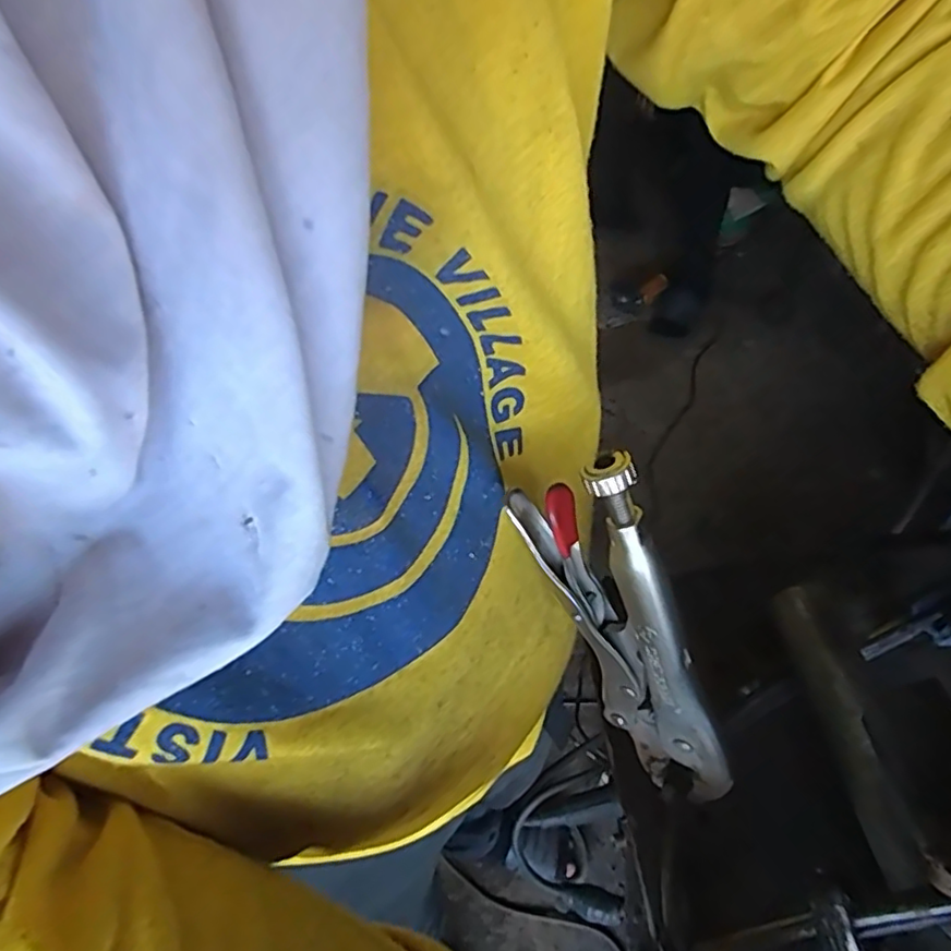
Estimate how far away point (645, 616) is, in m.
0.239
